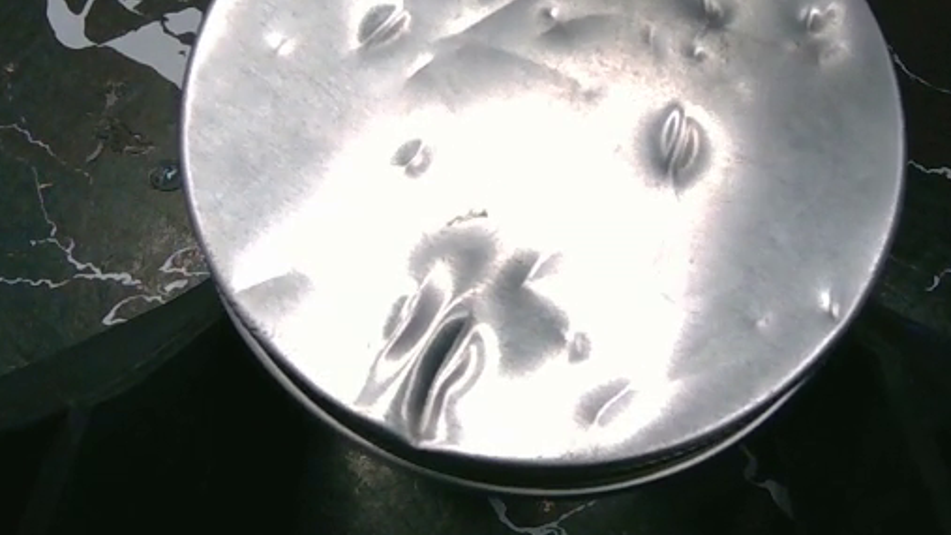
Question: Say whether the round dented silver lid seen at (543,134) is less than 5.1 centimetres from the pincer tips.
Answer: No.

